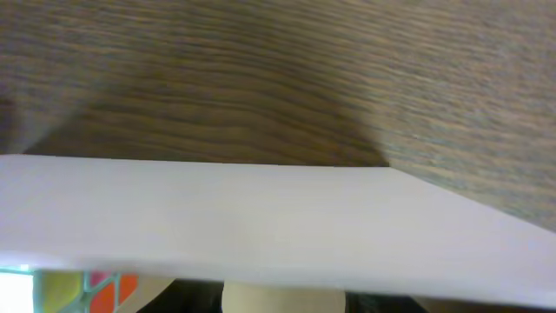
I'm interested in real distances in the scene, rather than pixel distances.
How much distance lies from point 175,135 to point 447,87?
5.05 inches

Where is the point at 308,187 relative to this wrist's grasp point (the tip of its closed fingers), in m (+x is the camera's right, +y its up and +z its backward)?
(0.014, 0.022, -0.019)

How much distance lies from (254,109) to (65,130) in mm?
97

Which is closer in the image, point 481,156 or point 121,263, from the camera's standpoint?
point 121,263

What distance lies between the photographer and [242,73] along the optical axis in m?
0.132

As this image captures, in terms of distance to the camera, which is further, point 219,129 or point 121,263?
point 219,129

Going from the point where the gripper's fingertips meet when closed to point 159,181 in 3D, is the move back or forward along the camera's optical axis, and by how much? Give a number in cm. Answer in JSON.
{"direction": "forward", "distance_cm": 2.2}

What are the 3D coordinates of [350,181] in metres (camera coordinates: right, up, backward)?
(0.032, -0.011, -0.120)

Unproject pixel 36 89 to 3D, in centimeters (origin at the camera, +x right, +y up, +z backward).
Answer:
(-12.0, 3.3, -14.1)

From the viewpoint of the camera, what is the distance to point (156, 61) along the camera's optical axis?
0.134 meters

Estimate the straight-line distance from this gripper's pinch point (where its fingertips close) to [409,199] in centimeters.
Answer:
5.7

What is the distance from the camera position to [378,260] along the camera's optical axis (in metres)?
0.074

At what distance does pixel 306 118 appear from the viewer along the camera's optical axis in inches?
5.16

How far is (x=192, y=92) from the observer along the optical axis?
0.439ft

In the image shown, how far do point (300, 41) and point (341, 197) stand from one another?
73mm

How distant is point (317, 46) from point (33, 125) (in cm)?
14.7

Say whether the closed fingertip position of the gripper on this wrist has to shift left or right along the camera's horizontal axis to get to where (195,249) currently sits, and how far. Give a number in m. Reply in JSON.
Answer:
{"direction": "left", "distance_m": 0.022}

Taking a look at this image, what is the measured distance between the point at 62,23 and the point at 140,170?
8.5 centimetres

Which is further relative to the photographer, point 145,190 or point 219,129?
point 219,129

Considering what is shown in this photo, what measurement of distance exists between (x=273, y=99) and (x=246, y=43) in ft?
0.094

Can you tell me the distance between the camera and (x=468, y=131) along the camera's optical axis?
12.7 cm

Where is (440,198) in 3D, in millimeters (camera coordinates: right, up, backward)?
(67, -18, -115)

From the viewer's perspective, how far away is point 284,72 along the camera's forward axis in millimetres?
130

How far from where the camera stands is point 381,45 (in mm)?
126

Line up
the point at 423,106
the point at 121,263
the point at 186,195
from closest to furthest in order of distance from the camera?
the point at 121,263 < the point at 186,195 < the point at 423,106

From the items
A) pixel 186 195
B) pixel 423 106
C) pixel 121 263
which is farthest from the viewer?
pixel 423 106

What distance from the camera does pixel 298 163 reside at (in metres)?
0.134
